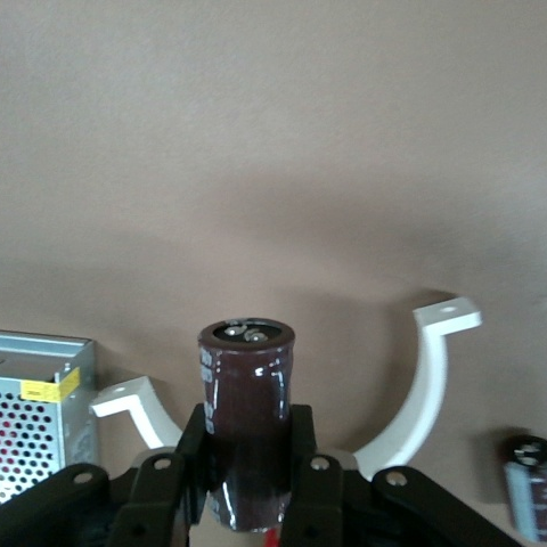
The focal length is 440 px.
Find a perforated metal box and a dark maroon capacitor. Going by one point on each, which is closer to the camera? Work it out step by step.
Perforated metal box: at (0, 399), depth ≈ 21.1 cm
Dark maroon capacitor: at (246, 353), depth ≈ 12.2 cm
Compare the depths: 12.2 < 21.1
Answer: dark maroon capacitor
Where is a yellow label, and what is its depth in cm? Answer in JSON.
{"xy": [43, 392], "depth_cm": 20.9}
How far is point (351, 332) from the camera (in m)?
0.23
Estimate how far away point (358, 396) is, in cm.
24.3
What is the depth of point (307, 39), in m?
0.20
